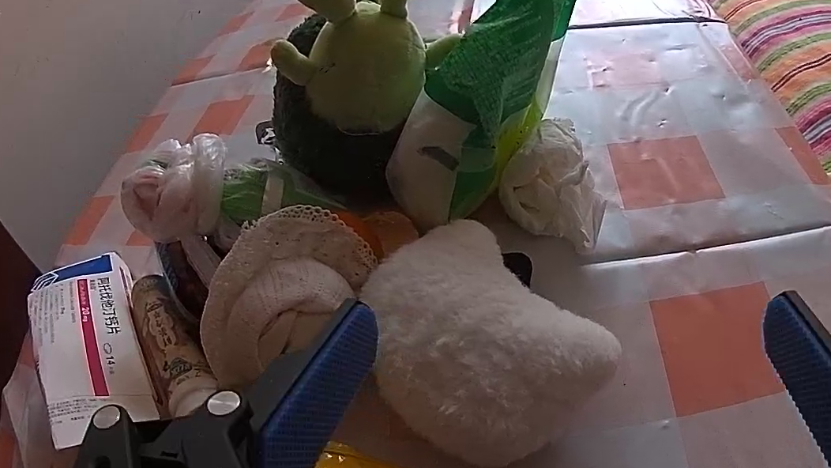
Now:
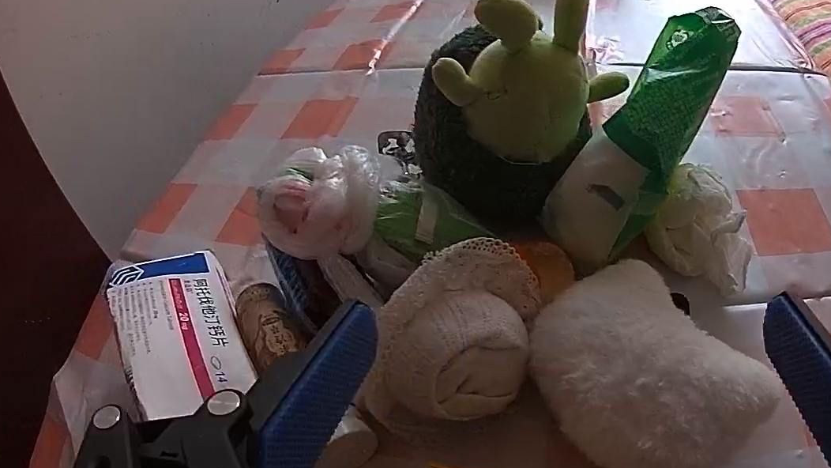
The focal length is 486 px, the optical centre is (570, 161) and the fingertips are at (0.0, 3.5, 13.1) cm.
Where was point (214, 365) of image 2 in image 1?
[106, 351]
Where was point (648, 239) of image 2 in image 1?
[501, 200]
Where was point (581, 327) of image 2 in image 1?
[391, 288]
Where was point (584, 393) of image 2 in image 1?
[389, 355]
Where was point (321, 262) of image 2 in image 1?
[184, 246]
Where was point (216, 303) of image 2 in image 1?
[114, 297]
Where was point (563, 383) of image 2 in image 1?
[377, 346]
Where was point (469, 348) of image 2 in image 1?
[285, 312]
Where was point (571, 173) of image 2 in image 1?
[404, 137]
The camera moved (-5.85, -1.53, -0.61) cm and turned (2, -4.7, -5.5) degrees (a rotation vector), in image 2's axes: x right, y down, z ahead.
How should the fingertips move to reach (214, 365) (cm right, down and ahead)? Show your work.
Same point in image 1: (106, 351)
Lens distortion: too large to triangulate
Depth: about 15.2 cm
Right of the camera: about -15.1 cm
Down from the camera: about 8.6 cm
Offset = (right, down, depth) - fingertips = (-15.1, 8.6, 15.2) - (0.0, 3.5, 13.1) = (-15.1, 5.1, 2.1) cm
If I closed now, would that point be between the fingertips? no
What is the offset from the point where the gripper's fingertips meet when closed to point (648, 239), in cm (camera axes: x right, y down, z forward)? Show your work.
Same point in image 1: (501, 200)
Lens distortion: small
Corrected for the turn = (501, 200) rotated by (-2, 4.7, 5.5) degrees = (537, 212)
Shift in x = 537 - 648 = -111 px
Pixels from centre = 537 - 570 = -33 px
Depth = (focal length * move right - pixels from centre * move ahead) / shift = (486 * (-5.85) - (-33) * (-0.61)) / (-111) = (-2843.1 - 20.13) / (-111) = -2863.23 / (-111) = 25.8 cm
Right of the camera: about 4.3 cm
Down from the camera: about 4.2 cm
Offset = (right, down, depth) - fingertips = (4.3, 4.2, 25.8) - (0.0, 3.5, 13.1) = (4.3, 0.7, 12.7) cm
If I closed now, would that point be between the fingertips? no
